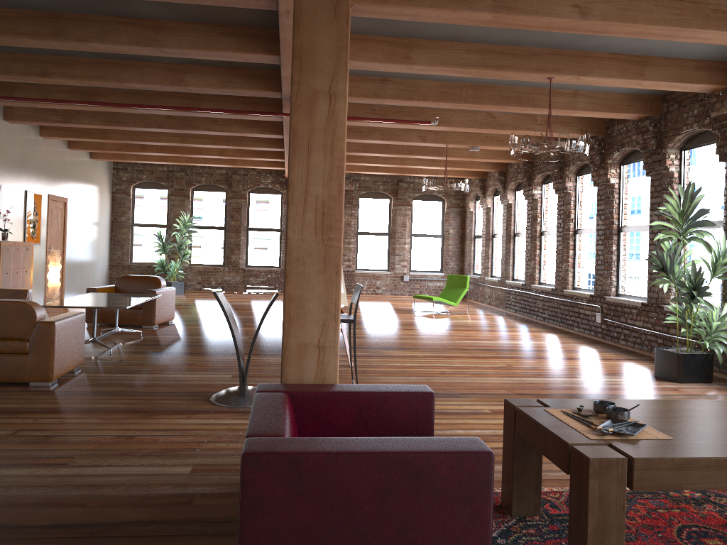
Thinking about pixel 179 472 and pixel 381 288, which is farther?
pixel 381 288

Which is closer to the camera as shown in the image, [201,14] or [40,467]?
[40,467]

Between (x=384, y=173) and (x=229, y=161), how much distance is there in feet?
12.1

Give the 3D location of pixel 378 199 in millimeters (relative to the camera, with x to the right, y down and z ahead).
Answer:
(398, -1196, 17204)

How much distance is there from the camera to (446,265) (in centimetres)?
1728

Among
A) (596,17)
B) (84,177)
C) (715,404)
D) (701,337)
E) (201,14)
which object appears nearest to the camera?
(715,404)

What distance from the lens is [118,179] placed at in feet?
53.1

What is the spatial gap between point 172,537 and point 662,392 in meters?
4.94

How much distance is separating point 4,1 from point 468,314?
9.76 metres

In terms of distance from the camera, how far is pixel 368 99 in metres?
7.76

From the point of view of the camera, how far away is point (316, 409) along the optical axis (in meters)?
2.97

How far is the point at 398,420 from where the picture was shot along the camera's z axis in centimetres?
302

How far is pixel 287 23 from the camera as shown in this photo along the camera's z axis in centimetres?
510

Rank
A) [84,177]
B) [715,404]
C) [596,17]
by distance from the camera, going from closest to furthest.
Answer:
[715,404], [596,17], [84,177]

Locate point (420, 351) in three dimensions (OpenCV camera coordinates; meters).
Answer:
(0.73, 1.37, 7.98)

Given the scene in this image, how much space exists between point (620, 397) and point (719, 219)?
9.53 ft

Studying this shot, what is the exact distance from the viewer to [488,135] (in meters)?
10.9

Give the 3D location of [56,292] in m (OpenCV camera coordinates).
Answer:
(-5.21, 0.84, 10.67)

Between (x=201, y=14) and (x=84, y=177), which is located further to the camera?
(x=84, y=177)

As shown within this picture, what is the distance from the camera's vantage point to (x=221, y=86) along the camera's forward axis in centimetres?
747

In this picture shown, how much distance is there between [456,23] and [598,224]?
5.72m

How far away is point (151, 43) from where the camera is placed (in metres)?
5.95

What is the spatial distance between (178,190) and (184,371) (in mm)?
10834
